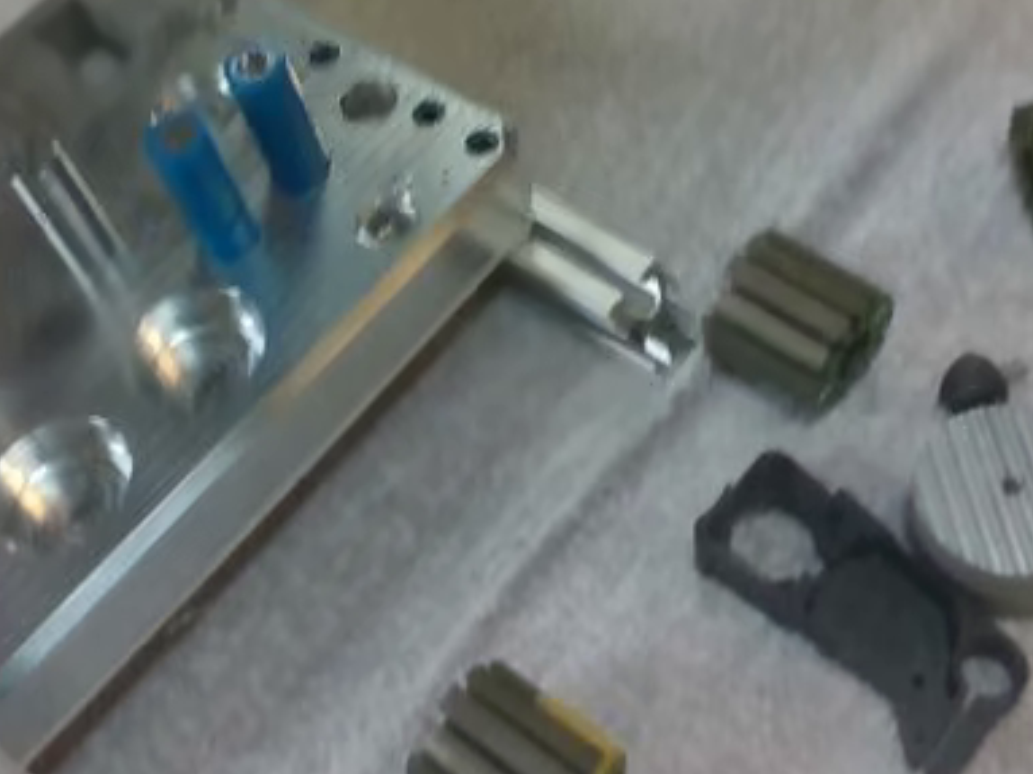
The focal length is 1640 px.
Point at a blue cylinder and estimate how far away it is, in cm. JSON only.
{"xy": [257, 74], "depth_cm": 44.9}
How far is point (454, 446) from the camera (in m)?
0.477
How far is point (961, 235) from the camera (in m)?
0.488
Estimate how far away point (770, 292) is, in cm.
45.1
